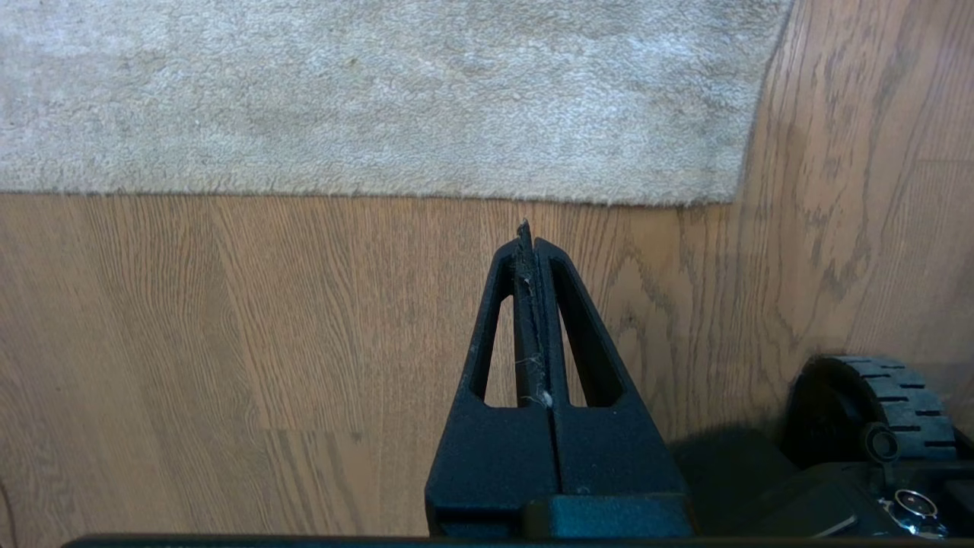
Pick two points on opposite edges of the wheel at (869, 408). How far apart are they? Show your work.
Actual size ≈ 13.8 cm
Endpoints: (788, 413), (941, 404)
Apparent size = √((941 − 788)² + (413 − 404)²) = 153 px
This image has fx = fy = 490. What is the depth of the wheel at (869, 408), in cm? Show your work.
Depth = focal length × actual size ÷ apparent size = 490 × 13.8 ÷ 153 = 44.2 cm
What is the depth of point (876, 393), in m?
0.413
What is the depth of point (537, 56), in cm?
39.3
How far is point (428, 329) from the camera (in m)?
0.514
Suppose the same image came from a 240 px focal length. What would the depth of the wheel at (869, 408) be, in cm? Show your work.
Depth = focal length × actual size ÷ apparent size = 240 × 13.8 ÷ 153 = 21.6 cm
